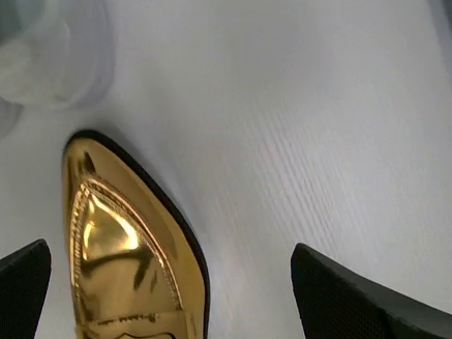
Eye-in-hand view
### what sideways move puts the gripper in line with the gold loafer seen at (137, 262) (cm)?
Left 2.4 centimeters

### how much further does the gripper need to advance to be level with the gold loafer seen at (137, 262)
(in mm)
60 millimeters

